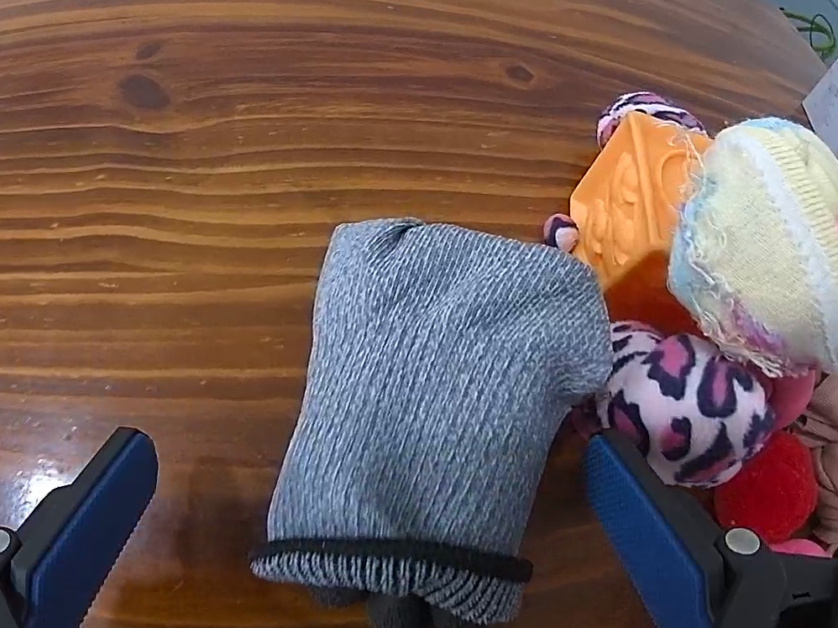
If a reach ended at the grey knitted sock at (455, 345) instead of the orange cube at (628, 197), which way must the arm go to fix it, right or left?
right
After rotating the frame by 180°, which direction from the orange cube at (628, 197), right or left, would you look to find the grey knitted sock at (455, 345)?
right
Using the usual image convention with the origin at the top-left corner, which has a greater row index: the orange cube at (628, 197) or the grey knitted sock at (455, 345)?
the grey knitted sock
